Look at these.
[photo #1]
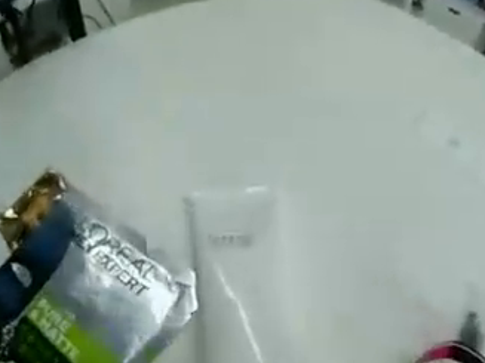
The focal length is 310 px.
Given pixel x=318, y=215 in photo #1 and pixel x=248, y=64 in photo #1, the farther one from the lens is pixel x=248, y=64 in photo #1.
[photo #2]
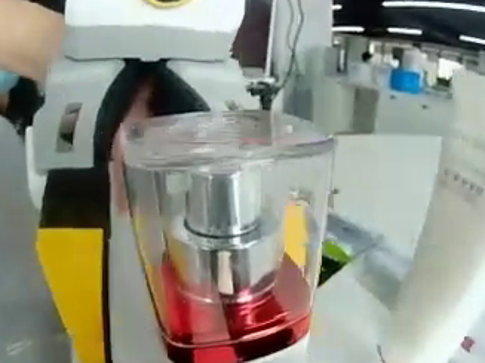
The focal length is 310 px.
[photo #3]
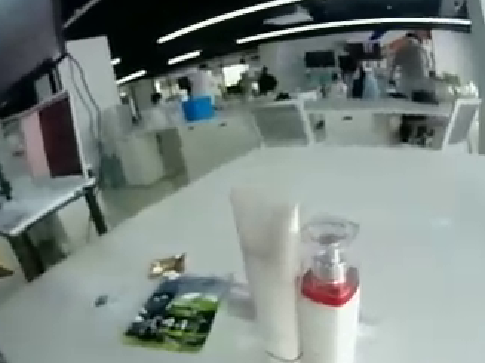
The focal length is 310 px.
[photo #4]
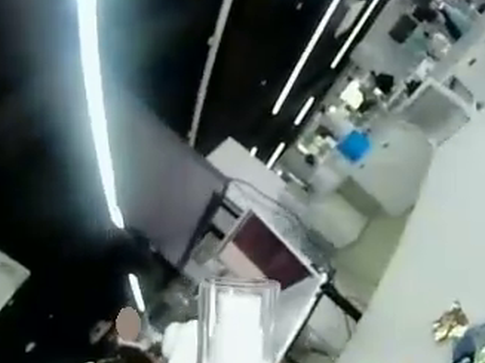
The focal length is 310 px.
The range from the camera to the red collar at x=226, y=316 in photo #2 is 6.3 centimeters.
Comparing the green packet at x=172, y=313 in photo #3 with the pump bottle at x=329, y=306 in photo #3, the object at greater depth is the green packet.
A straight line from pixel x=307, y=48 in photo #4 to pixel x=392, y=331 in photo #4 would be 537.4 centimeters long.
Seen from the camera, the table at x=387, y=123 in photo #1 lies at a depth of 27.7 centimeters.
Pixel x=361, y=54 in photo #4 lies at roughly 539.1 centimeters from the camera.
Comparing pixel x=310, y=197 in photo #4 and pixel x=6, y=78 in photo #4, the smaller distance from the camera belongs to pixel x=6, y=78 in photo #4.
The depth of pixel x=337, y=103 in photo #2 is 372.4 centimeters.
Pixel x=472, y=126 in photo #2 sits 10.1 centimeters from the camera.
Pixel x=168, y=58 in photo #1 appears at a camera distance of 34.3 centimeters.
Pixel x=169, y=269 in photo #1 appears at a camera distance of 16.5 centimeters.
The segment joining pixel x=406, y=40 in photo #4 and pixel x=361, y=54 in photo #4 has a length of 101.3 centimeters.
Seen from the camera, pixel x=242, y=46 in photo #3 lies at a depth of 562.7 centimeters.
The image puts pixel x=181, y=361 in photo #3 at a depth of 30.9 centimeters.
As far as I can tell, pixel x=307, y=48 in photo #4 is 510.4 centimeters from the camera.
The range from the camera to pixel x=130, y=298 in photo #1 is 15.0 centimeters.
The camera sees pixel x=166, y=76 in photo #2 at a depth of 13.4 centimeters.
